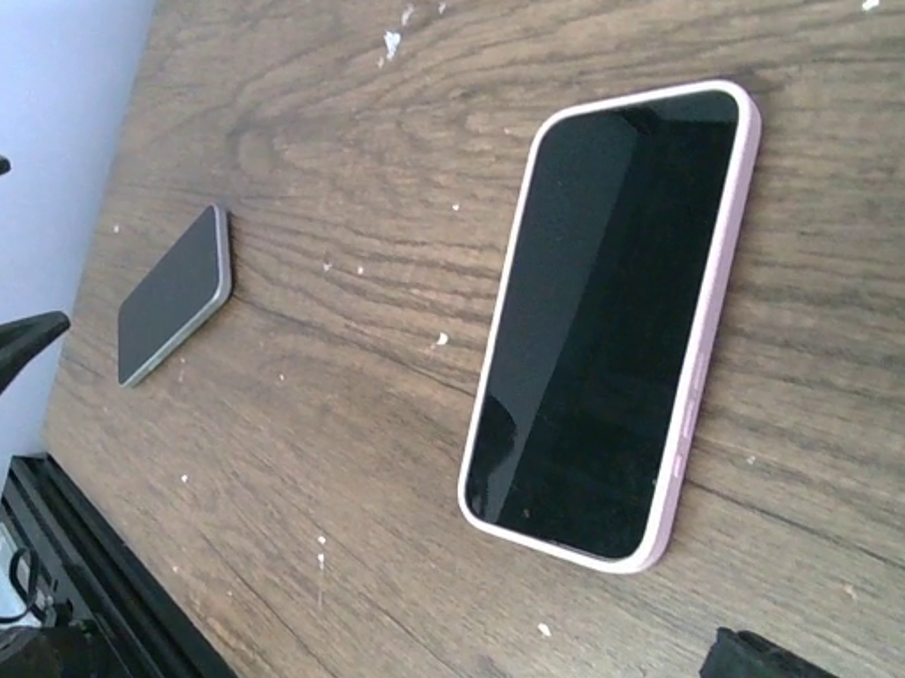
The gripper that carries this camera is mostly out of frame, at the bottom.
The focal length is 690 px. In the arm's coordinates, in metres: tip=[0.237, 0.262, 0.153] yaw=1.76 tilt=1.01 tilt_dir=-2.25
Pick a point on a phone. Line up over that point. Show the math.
Phone: at (638, 180)
Where the gripper would land: (746, 641)
Gap right in the image ≈ -0.008 m
Gap up in the image ≈ 0.140 m
Image right, in the arm's axes = (cos(yaw), sin(yaw)) = (cos(1.76), sin(1.76)) = (-0.188, 0.982)
Image up, in the arm's axes = (-sin(yaw), cos(yaw)) = (-0.982, -0.188)
Move = gap right * image right + gap up * image up = -0.008 * (-0.188, 0.982) + 0.140 * (-0.982, -0.188) = (-0.136, -0.034) m
Goal = tip + move = (0.237, 0.262) + (-0.136, -0.034) = (0.101, 0.228) m
Length of the move = sqrt((-0.136)^2 + (-0.034)^2) = 0.140 m
Lined up already (within 0.02 m)? 0.140 >= 0.02, so no
